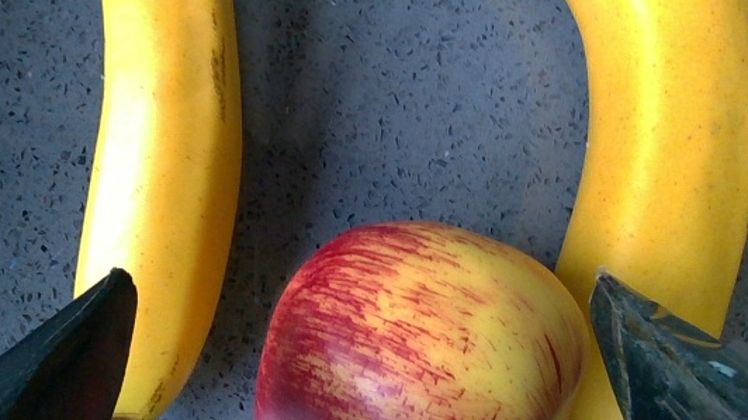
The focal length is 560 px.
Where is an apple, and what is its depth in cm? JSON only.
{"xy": [425, 350], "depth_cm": 9.5}
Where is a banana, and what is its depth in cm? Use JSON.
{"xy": [162, 200], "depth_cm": 13.0}
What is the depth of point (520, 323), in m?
0.098
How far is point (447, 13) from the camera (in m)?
0.182
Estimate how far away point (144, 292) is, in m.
0.128
